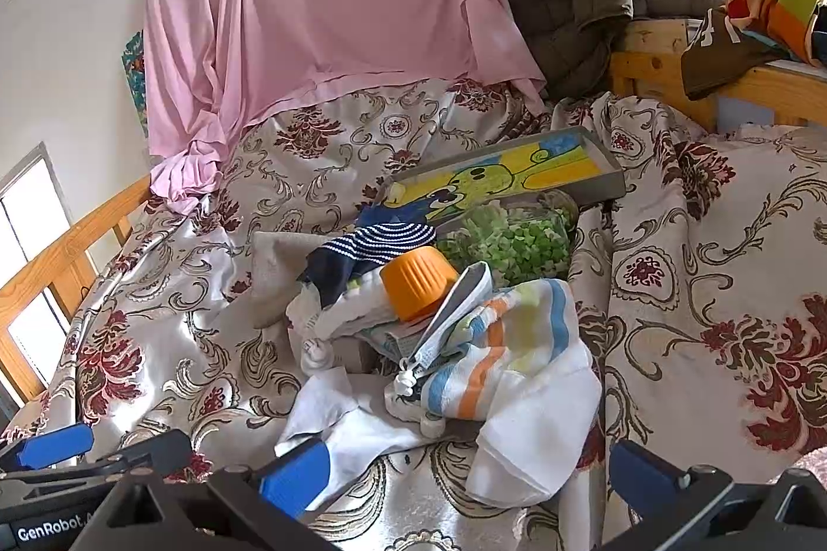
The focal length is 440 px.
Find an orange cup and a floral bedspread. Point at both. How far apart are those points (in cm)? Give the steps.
Orange cup: at (417, 278), depth ≈ 29.5 cm
Floral bedspread: at (753, 291), depth ≈ 31.8 cm
Gap in the image plane ≈ 28.0 cm
Depth gap = 31.8 - 29.5 = 2.3 cm
Distance = √(gap in the image plane² + depth gap²) = √(28.0² + 2.3²) = 28.1 cm
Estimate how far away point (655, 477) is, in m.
0.098
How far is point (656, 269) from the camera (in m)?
0.343
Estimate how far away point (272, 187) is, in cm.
72.3
